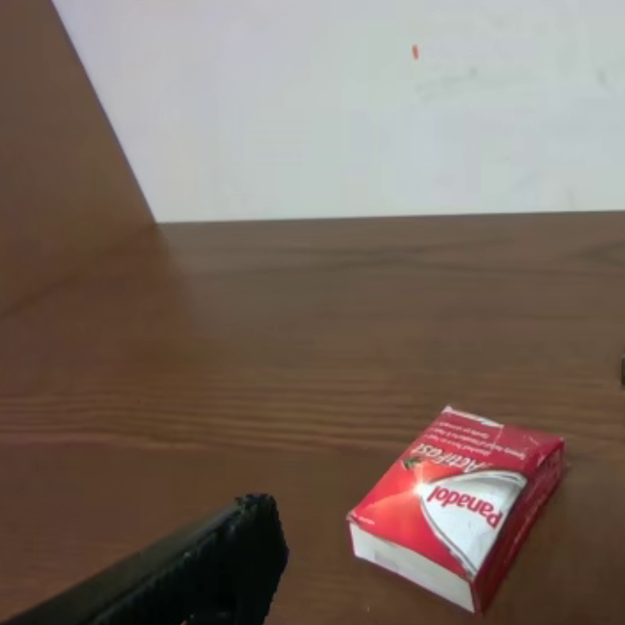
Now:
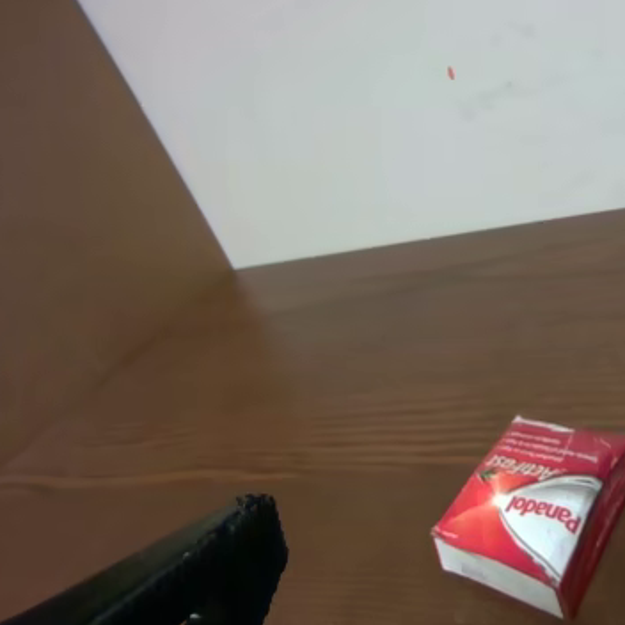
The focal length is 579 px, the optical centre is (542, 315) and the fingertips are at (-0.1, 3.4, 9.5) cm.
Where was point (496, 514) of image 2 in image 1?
[416, 503]
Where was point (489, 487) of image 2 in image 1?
[412, 475]
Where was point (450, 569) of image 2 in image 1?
[362, 555]
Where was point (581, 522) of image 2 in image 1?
[502, 518]
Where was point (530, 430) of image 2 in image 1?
[459, 422]
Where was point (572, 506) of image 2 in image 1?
[495, 501]
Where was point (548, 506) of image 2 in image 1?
[470, 499]
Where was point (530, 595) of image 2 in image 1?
[443, 588]
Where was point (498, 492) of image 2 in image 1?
[420, 481]
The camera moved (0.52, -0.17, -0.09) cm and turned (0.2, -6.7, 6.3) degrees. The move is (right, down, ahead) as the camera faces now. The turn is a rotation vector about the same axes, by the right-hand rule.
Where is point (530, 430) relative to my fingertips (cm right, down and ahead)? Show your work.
In image 1: (459, 422)
Lens distortion: small
Without the rotation = (459, 422) rotated by (-0.2, 6.7, -6.3) degrees = (539, 428)
Shift in x = 539 - 530 = 9 px, too small to triangulate
Depth by eye ≈ 30.7 cm
Right of the camera = (x - centre x) * depth / focal length = (530 - 542) * 30.7 / 579 = -0.6 cm
Down from the camera = (y - centre y) * depth / focal length = (430 - 315) * 30.7 / 579 = 6.1 cm
Offset = (right, down, depth) - fingertips = (-0.6, 6.1, 30.7) - (-0.1, 3.4, 9.5) = (-0.5, 2.7, 21.2) cm
Between the fingers? no
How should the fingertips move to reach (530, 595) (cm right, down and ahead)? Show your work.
In image 1: (443, 588)
Lens distortion: small
Without the rotation = (443, 588) rotated by (-0.2, 6.7, -6.3) degrees = (542, 593)
Shift in x = 542 - 530 = 12 px
Pixels from centre = 542 - 542 = 0 px
Depth = (focal length * move right - pixels from centre * move ahead) / shift = (579 * 0.52 - 0 * (-0.09)) / 12 = (301.08 - 0) / 12 = 301.08 / 12 = 25.1 cm
Right of the camera = (x - centre x) * depth / focal length = (530 - 542) * 25.1 / 579 = -0.5 cm
Down from the camera = (y - centre y) * depth / focal length = (595 - 315) * 25.1 / 579 = 12.1 cm
Offset = (right, down, depth) - fingertips = (-0.5, 12.1, 25.1) - (-0.1, 3.4, 9.5) = (-0.4, 8.7, 15.6) cm
Between the fingers? no
